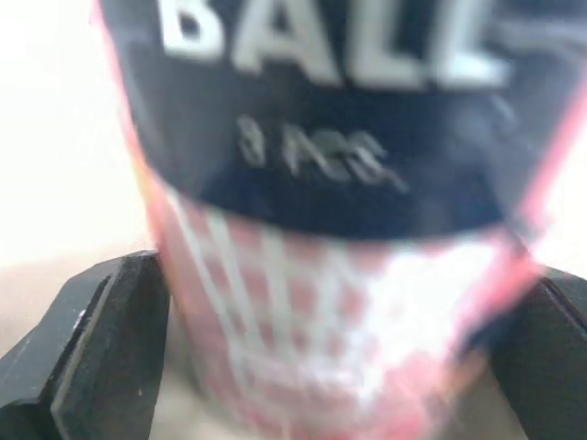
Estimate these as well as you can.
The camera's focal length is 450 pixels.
Input: Camera distance of point x=151, y=177? Use centimetres.
Output: around 6.3 centimeters
Input: Depth estimate for point x=578, y=434, please. Use centimetres.
Output: around 6.7 centimeters
Input: What is the distance between the camera and point x=239, y=299? Use centimetres.
Output: around 6.1 centimeters
Input: If you measured from the camera, would point x=76, y=201 or point x=289, y=330 be closer?
Output: point x=289, y=330
Input: How much distance separates the camera from point x=372, y=348? Use centimetres.
Output: around 6.2 centimeters
Input: How far from the camera would you say point x=571, y=351 is? Use centimetres.
Output: around 6.7 centimeters
Input: How far apart, point to point, are point x=289, y=330 and point x=372, y=348? Use centimetres.
Output: around 1.2 centimeters
